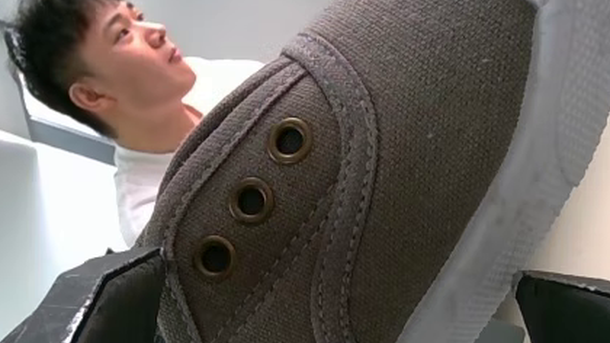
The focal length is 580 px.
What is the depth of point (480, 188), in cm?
10.2
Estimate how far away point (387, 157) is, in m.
0.10
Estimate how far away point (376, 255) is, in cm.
10.5
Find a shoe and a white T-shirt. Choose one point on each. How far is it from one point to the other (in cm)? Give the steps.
Shoe: pixel (352, 214), depth ≈ 10.3 cm
White T-shirt: pixel (141, 170), depth ≈ 91.9 cm
Offset in the image plane ≈ 29.1 cm
Depth offset = 91.9 − 10.3 = 81.6 cm
Total distance = √(offset in the image plane² + depth offset²) = √(29.1² + 81.6²) = 86.6 cm
